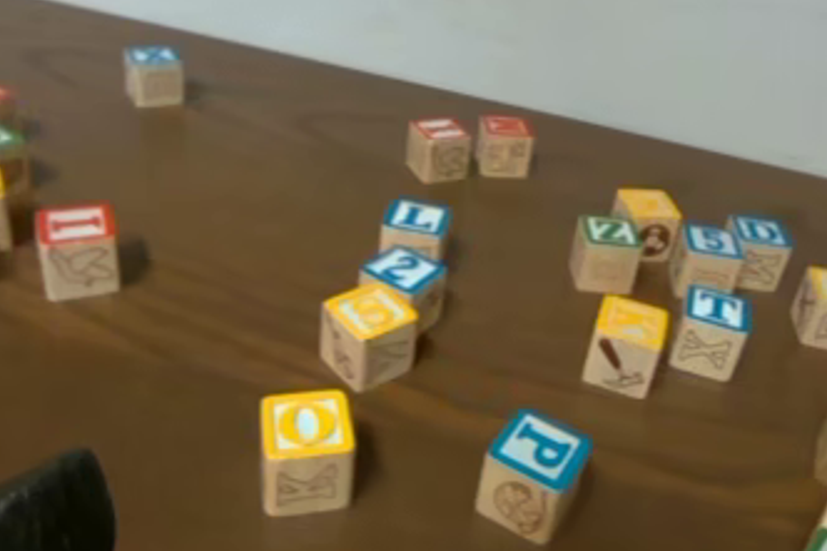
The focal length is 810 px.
the red-lettered cube at pixel 78,250 side-to-side offset relative to the gripper: Left by 188 millimeters
the numbered cube at pixel 536,455 side-to-side offset relative to the gripper: Right by 8 millimeters
the red-lettered cube at pixel 78,250 forward distance from tips along the gripper's pointing direction: 239 millimeters
the numbered cube at pixel 536,455 axial distance ahead of gripper: 152 millimeters
